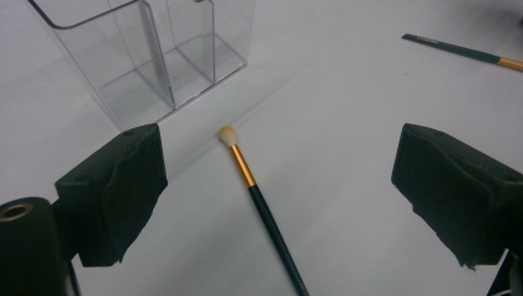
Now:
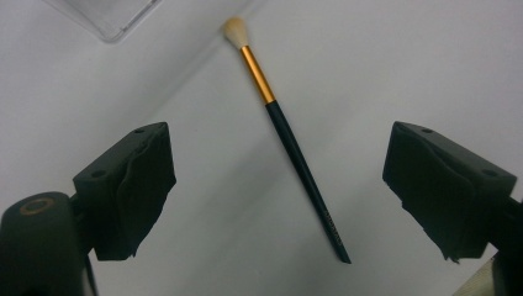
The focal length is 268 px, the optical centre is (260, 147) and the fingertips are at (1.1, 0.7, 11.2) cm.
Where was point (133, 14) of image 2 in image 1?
[154, 119]
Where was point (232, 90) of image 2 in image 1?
[221, 176]
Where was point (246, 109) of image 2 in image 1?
[230, 190]
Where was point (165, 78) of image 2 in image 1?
[169, 165]
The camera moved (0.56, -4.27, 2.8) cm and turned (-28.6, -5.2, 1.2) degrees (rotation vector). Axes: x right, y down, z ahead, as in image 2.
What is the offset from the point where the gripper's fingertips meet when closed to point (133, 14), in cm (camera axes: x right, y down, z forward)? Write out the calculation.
Match in image 1: (154, 119)
Lens distortion: small
Without the rotation = (154, 119) rotated by (28.6, 5.2, -1.2) degrees = (161, -31)
Parallax in y = -31 − 14 = -45 px
Pixels from centre = -31 − 147 = -178 px
Depth = (focal length × move down − pixels from centre × move ahead) ÷ parallax = (268 × (-4.27) − (-178) × 2.8) ÷ (-45) = (-1144.36 − (-498.4)) ÷ (-45) = -645.96 ÷ (-45) = 14.4 cm
Right of the camera = (x − centre x) × depth ÷ focal length = (133 − 260) × 14.4 ÷ 268 = -6.8 cm
Down from the camera = (y − centre y) × depth ÷ focal length = (14 − 147) × 14.4 ÷ 268 = -7.1 cm
From the fingertips = (right, down, depth) − fingertips = (-6.8, -7.1, 14.4) − (1.1, 0.7, 11.2) = (-7.9, -7.8, 3.2) cm
Would closing now pinch that exact spot? no
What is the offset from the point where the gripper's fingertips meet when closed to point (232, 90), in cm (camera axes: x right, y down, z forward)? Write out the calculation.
Match in image 1: (221, 176)
Lens distortion: small
Without the rotation = (221, 176) rotated by (28.6, 5.2, -1.2) degrees = (243, 37)
Parallax in y = 37 − 90 = -53 px
Pixels from centre = 37 − 147 = -110 px
Depth = (focal length × move down − pixels from centre × move ahead) ÷ parallax = (268 × (-4.27) − (-110) × 2.8) ÷ (-53) = (-1144.36 − (-308)) ÷ (-53) = -836.36 ÷ (-53) = 15.8 cm
Right of the camera = (x − centre x) × depth ÷ focal length = (232 − 260) × 15.8 ÷ 268 = -1.7 cm
Down from the camera = (y − centre y) × depth ÷ focal length = (90 − 147) × 15.8 ÷ 268 = -3.4 cm
From the fingertips = (right, down, depth) − fingertips = (-1.7, -3.4, 15.8) − (1.1, 0.7, 11.2) = (-2.8, -4.1, 4.6) cm
Would closing now pinch that exact spot? no
